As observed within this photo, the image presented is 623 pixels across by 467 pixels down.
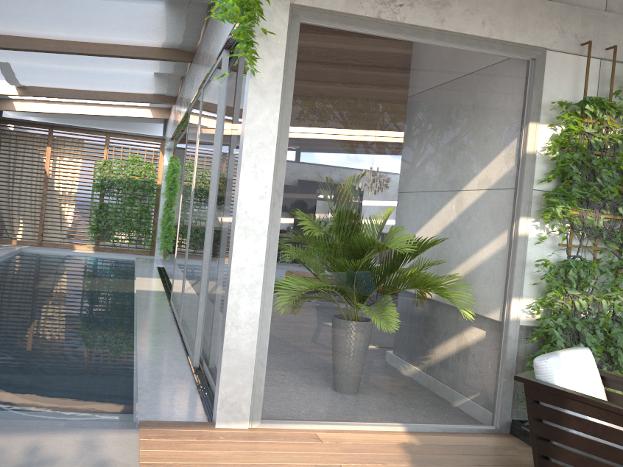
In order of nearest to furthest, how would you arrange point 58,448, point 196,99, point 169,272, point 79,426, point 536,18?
point 58,448, point 79,426, point 536,18, point 196,99, point 169,272

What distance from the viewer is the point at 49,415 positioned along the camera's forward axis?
13.6ft

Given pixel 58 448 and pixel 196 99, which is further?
pixel 196 99

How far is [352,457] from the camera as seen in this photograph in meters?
3.76

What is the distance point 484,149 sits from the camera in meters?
4.47

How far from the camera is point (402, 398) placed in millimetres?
4391

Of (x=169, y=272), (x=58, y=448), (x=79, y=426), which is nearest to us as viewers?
(x=58, y=448)

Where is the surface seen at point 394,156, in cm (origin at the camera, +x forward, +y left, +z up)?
(430, -54, 51)

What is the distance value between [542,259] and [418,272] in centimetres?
83

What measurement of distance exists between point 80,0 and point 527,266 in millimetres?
5642

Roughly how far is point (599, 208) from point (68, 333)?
16.8ft

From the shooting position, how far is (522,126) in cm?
453

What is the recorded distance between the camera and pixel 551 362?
132 inches

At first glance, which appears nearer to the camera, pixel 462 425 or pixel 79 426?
pixel 79 426

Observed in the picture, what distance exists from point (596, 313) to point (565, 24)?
78.7 inches

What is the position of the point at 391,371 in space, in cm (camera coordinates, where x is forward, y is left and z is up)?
(436, -53, -91)

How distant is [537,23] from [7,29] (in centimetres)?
664

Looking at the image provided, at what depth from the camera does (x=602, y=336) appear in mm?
4528

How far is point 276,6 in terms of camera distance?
3987mm

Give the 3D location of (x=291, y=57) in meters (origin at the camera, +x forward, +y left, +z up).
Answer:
(4.04, 0.13, 1.10)

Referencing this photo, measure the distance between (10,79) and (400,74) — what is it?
9608 mm

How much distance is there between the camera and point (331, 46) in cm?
415

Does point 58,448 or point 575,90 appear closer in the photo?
point 58,448
